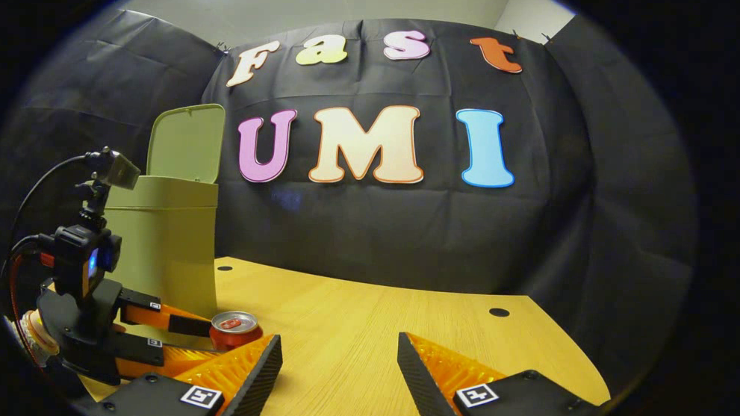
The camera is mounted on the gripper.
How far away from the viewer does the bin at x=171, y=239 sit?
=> around 22.9 cm
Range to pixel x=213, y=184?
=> around 34.1 cm
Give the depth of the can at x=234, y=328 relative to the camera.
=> around 18.8 cm
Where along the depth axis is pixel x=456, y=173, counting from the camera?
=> around 68.4 cm
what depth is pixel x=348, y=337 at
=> around 38.6 cm
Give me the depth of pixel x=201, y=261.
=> around 31.0 cm
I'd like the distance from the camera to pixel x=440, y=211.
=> around 69.3 cm
